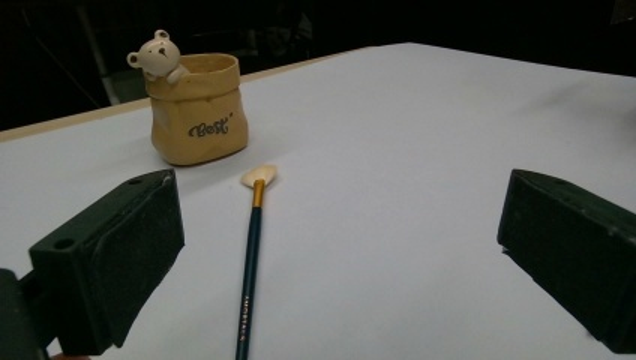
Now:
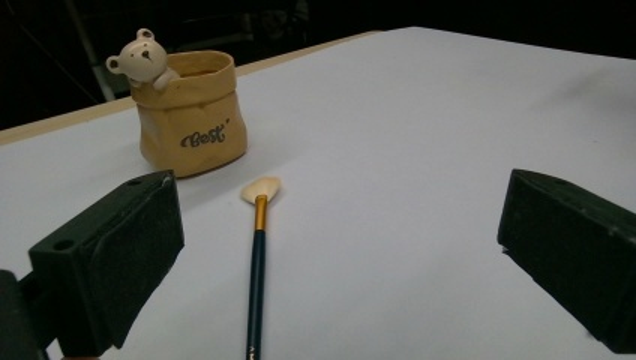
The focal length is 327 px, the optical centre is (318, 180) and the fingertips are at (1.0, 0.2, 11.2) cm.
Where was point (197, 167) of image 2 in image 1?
[202, 155]
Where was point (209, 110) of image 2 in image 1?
[215, 103]
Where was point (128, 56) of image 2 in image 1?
[146, 52]
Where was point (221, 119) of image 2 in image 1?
[225, 112]
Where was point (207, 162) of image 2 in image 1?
[212, 152]
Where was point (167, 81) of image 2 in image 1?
[179, 76]
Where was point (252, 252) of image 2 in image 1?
[248, 229]
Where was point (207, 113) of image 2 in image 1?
[214, 106]
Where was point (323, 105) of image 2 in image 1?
[320, 108]
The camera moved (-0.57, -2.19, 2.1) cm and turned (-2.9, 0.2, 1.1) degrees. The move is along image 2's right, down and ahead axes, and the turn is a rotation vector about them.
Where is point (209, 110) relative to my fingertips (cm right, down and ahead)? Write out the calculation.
In image 1: (215, 103)
Lens distortion: small
Without the rotation = (215, 103) rotated by (2.9, -0.2, -1.1) degrees = (211, 87)
Parallax in y = 87 - 110 = -23 px
Pixels from centre = 87 - 180 = -93 px
Depth = (focal length · move down - pixels from centre · move ahead) / parallax = (327 · (-2.19) - (-93) · 2.1) / (-23) = (-716.13 - (-195.3)) / (-23) = -520.83 / (-23) = 22.6 cm
Right of the camera = (x - centre x) · depth / focal length = (209 - 318) · 22.6 / 327 = -7.5 cm
Down from the camera = (y - centre y) · depth / focal length = (110 - 180) · 22.6 / 327 = -4.8 cm
From the fingertips = (right, down, depth) - fingertips = (-7.5, -4.8, 22.6) - (1.0, 0.2, 11.2) = (-8.5, -5.0, 11.4) cm
Between the fingers? no
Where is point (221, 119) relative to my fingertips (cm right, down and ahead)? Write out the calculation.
In image 1: (225, 112)
Lens distortion: small
Without the rotation = (225, 112) rotated by (2.9, -0.2, -1.1) degrees = (221, 96)
Parallax in y = 96 - 119 = -23 px
Pixels from centre = 96 - 180 = -84 px
Depth = (focal length · move down - pixels from centre · move ahead) / parallax = (327 · (-2.19) - (-84) · 2.1) / (-23) = (-716.13 - (-176.4)) / (-23) = -539.73 / (-23) = 23.5 cm
Right of the camera = (x - centre x) · depth / focal length = (221 - 318) · 23.5 / 327 = -7.0 cm
Down from the camera = (y - centre y) · depth / focal length = (119 - 180) · 23.5 / 327 = -4.4 cm
From the fingertips = (right, down, depth) - fingertips = (-7.0, -4.4, 23.5) - (1.0, 0.2, 11.2) = (-8.0, -4.6, 12.3) cm
Between the fingers? no
